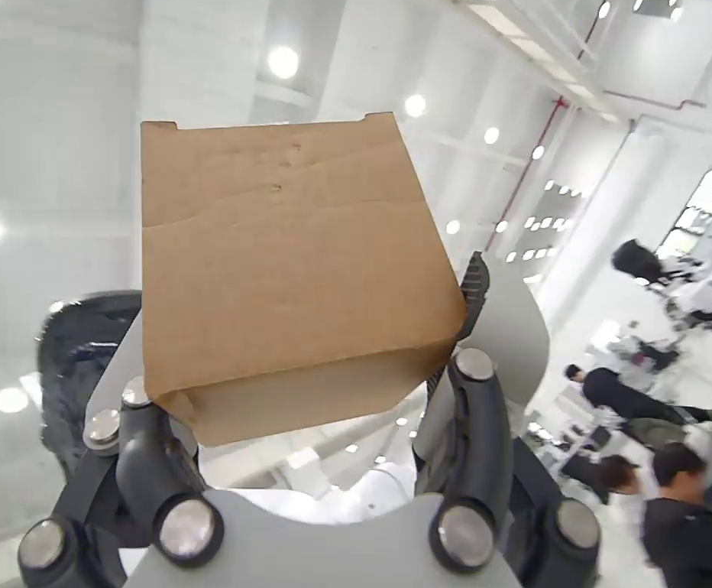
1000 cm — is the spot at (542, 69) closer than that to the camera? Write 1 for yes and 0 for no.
1
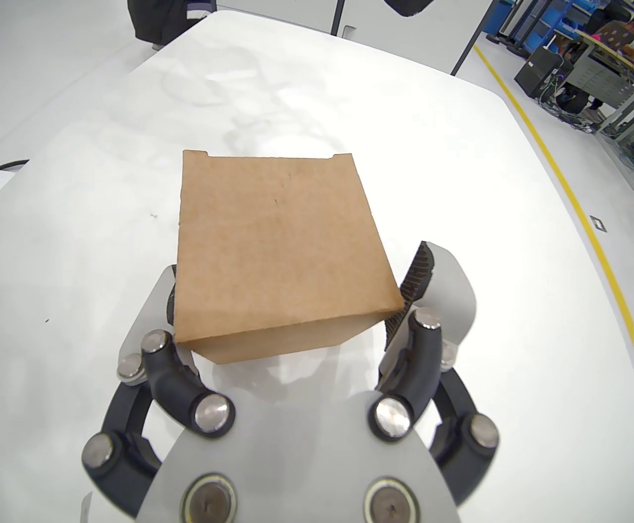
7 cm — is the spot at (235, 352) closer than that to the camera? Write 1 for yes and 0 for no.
0
